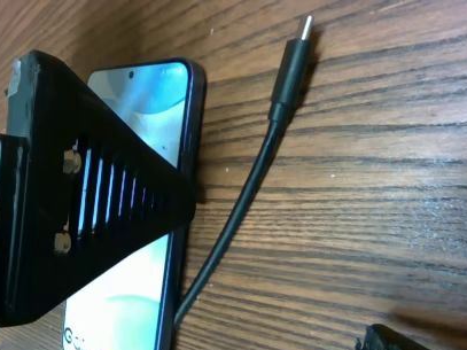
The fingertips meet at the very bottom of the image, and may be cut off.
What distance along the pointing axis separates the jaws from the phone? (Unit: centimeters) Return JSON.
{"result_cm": 6.6}
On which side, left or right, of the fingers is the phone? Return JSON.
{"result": "left"}
